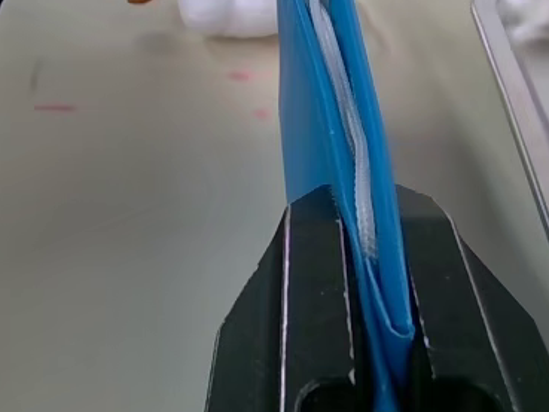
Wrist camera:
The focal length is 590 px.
what is distance of the spot at pixel [377, 381] to the camera
Report lengths in mm.
=> 62
Compared with the spot at pixel [9, 31], is the pack near [319, 66] closer to the camera? (Y/N)
=> Y
Measure how far the spot at pixel [372, 327] and the pack near [319, 66] are from each other. Report lengths in mm.
=> 50
Tell me how far into the scene the spot at pixel [34, 67] sits, measured from the camera. Report lengths in mm.
=> 276
How far does the spot at pixel [372, 327] lie from the point of view of this shot? Report lengths in mm.
=> 64
